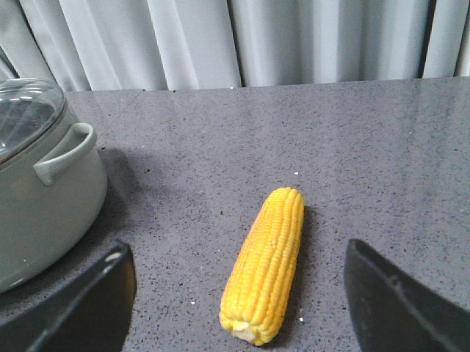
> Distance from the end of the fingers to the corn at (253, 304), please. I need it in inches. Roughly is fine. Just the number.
6
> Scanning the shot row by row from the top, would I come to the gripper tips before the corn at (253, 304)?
yes
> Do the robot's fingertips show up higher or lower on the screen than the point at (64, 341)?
higher
